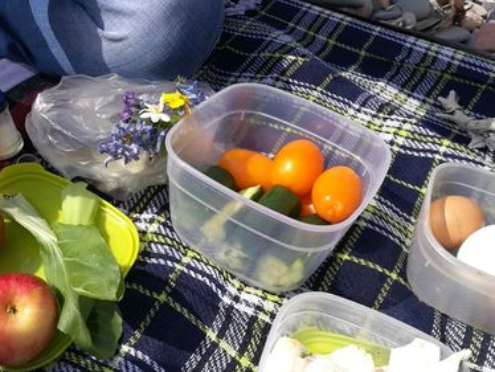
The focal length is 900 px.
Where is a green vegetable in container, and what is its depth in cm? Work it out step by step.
Pixel: (76, 266)
Opposite edges: (21, 195), (111, 354)
Size in pixels = √((111 − 21)² + (354 − 195)²) = 183 px
Actual size ≈ 14.8 cm
Depth = focal length × actual size / size in pixels = 900 × 14.8 / 183 = 72.8 cm
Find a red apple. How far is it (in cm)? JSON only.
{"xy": [11, 319], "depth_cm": 67.9}
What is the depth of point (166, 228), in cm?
81.9
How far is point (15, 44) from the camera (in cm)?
93.3
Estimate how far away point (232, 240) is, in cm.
75.0
